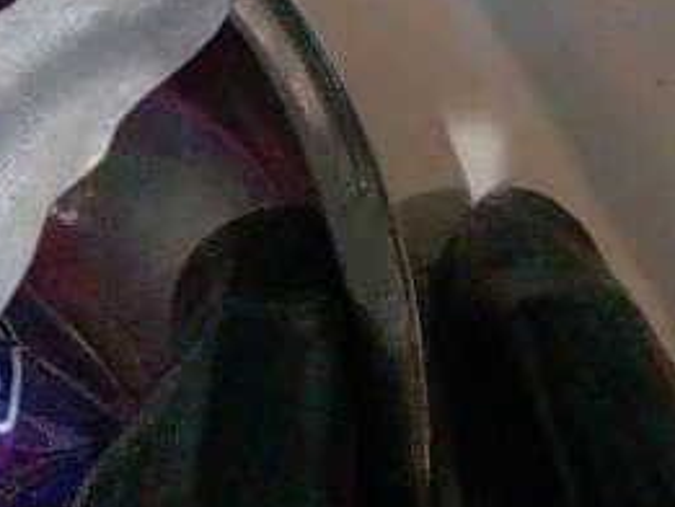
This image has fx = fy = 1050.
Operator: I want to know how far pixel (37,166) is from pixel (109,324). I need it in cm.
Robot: 2.2 centimeters
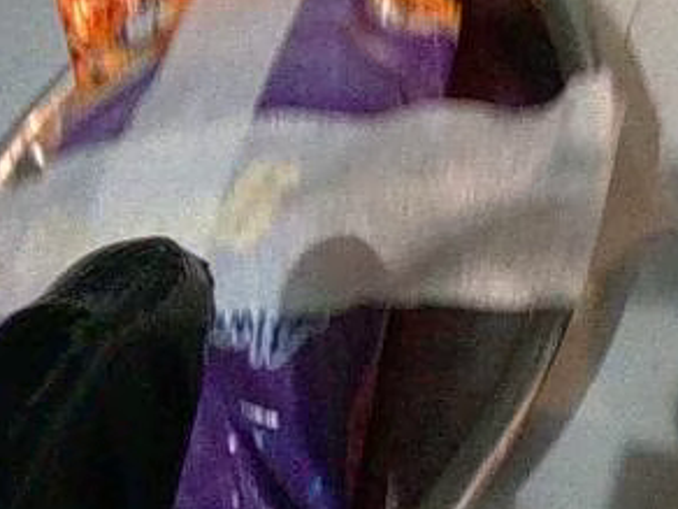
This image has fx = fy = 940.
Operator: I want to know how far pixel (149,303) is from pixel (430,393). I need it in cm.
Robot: 7.5 centimeters
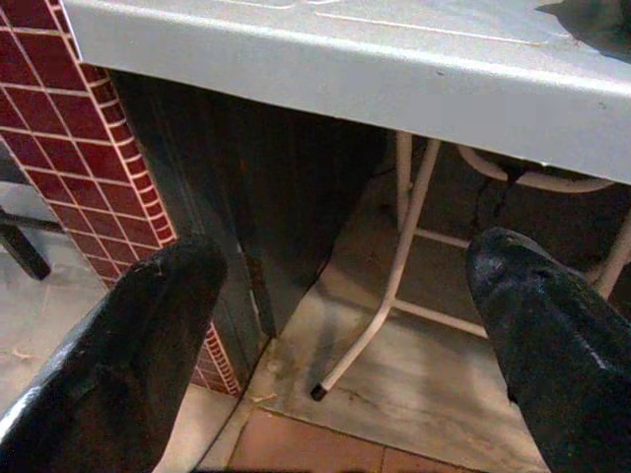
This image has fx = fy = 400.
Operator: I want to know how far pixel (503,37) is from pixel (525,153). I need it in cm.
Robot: 6.2 centimeters
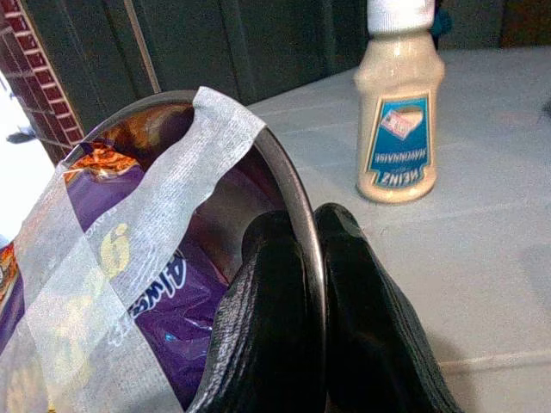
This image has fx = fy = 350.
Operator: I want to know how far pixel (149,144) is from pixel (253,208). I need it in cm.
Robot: 6.1 centimeters
